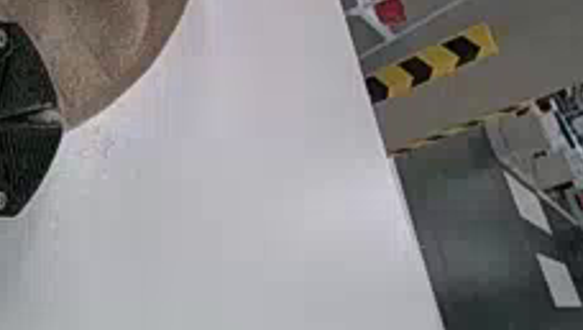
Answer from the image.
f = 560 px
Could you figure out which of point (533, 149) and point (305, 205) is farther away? point (533, 149)
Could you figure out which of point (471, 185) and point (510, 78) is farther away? point (471, 185)
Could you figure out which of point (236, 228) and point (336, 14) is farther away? point (336, 14)
